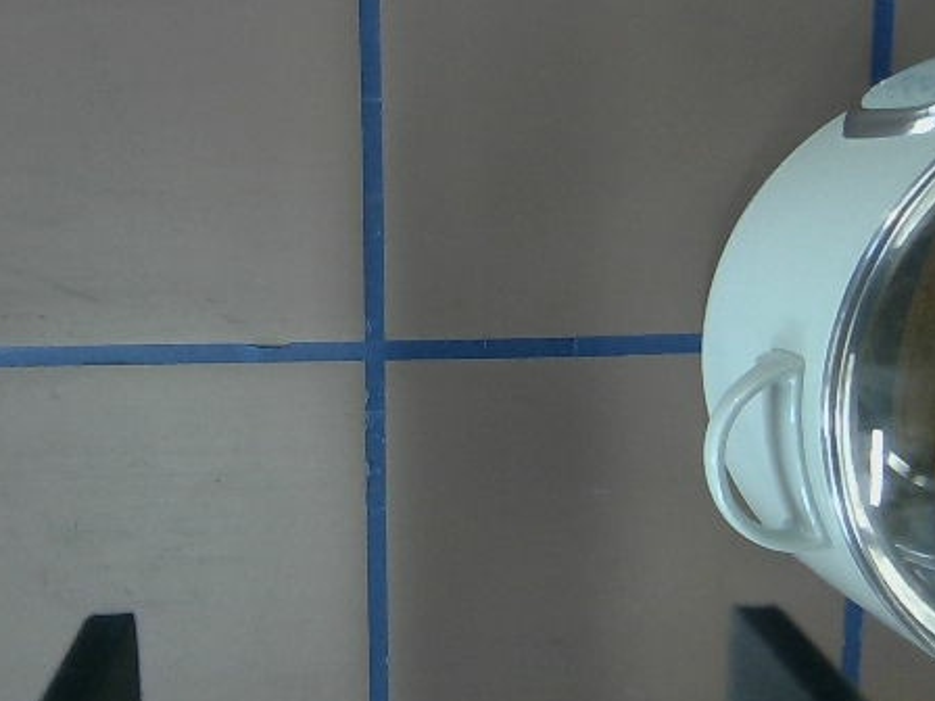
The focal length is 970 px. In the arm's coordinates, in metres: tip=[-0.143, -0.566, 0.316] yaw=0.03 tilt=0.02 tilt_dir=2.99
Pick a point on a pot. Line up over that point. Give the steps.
Pot: pixel (848, 276)
Spot straight below the gripper: (387, 337)
Gap right in the image: about 0.157 m
Gap up in the image: about 0.040 m
Image right, in the arm's axes = (cos(yaw), sin(yaw)) = (cos(0.03), sin(0.03)) = (1.000, 0.030)
Image up, in the arm's axes = (-sin(yaw), cos(yaw)) = (-0.030, 1.000)
Move = gap right * image right + gap up * image up = 0.157 * (1.000, 0.030) + 0.040 * (-0.030, 1.000) = (0.156, 0.045) m
Goal = tip + move = (-0.143, -0.566) + (0.156, 0.045) = (0.013, -0.521) m
Length of the move = sqrt(0.156^2 + 0.045^2) = 0.162 m
Lined up before the move (within 0.02 m)? 0.162 >= 0.02, so no
